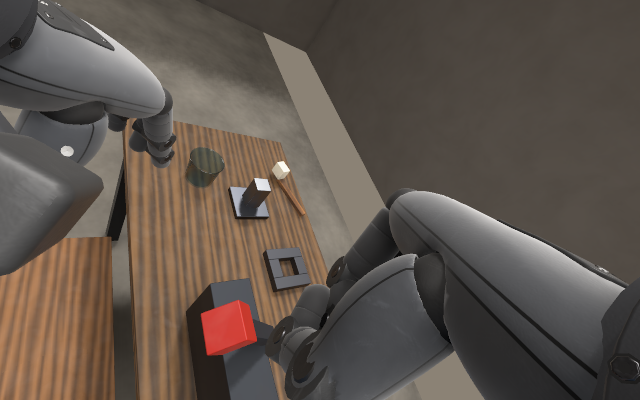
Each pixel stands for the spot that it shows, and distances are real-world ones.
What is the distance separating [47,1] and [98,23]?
2.85 meters

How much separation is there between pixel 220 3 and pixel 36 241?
4138 millimetres

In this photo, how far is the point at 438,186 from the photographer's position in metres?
2.65

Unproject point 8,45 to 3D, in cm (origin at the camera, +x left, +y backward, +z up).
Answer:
(9.8, -9.3, 4.9)

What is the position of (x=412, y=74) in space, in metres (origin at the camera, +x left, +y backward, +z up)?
(-0.910, -2.901, 1.235)

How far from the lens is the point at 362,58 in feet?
11.19

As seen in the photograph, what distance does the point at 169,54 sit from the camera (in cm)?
245.5

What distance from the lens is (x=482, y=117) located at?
239.1 cm

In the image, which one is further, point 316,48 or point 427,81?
point 316,48

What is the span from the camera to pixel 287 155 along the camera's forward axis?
2.60 metres

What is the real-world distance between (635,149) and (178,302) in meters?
2.49

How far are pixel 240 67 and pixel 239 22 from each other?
998 millimetres

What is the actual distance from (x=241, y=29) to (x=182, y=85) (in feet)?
5.27

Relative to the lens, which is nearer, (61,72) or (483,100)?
(61,72)

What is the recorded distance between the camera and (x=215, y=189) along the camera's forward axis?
0.98m

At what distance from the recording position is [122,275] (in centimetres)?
135.7

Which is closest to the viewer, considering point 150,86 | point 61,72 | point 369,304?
point 369,304

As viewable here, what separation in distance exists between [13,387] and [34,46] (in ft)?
3.38

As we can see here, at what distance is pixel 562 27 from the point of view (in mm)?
2024

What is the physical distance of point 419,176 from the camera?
2.79 meters

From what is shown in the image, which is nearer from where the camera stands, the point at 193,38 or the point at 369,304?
the point at 369,304

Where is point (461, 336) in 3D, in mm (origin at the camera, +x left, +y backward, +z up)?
(-31, -65, -30)

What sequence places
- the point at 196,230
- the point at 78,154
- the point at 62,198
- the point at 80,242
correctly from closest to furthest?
the point at 62,198 < the point at 78,154 < the point at 196,230 < the point at 80,242
